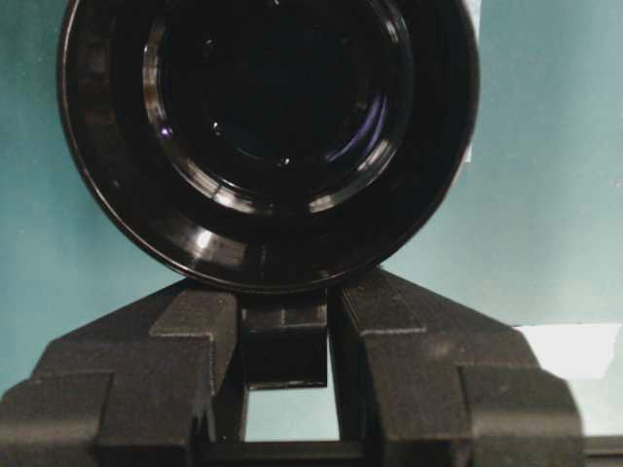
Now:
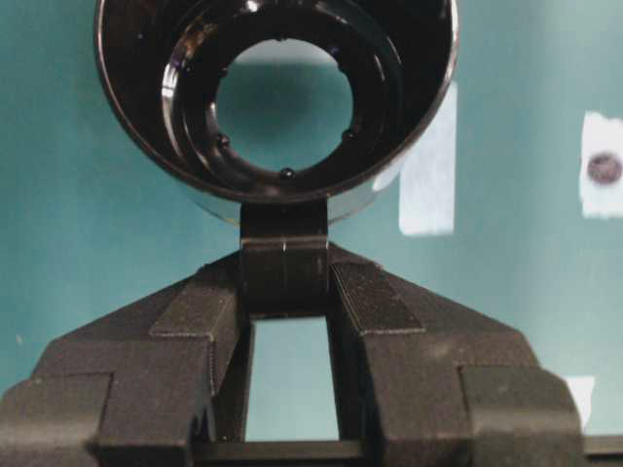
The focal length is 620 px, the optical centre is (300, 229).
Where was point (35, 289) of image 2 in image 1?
out of view
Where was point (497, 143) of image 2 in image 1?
[532, 55]
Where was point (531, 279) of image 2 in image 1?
[559, 217]
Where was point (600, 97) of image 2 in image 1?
out of view
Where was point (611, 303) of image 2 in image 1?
out of view
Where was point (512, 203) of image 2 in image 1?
[544, 129]
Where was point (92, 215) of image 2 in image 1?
[44, 149]
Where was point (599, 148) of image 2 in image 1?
out of view
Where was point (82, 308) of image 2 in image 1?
[43, 256]
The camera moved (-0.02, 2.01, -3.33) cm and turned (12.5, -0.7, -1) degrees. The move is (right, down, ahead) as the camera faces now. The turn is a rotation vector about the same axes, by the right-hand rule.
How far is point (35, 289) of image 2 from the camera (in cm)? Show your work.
Same point in image 1: out of view, so can't triangulate
Depth ≈ 21.8 cm
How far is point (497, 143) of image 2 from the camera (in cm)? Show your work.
Same point in image 1: (532, 55)
Lens distortion: small
With the camera's turn undone = (532, 55) rotated by (-12.5, 0.7, 1) degrees = (534, 198)
Parallax in y = 198 - 143 = 55 px
Pixels from centre = 198 - 229 = -31 px
Depth = (focal length * move down - pixels from centre * move ahead) / parallax = (620 * 2.01 - (-31) * (-3.33)) / 55 = (1246.2 - 103.23) / 55 = 1142.97 / 55 = 20.8 cm
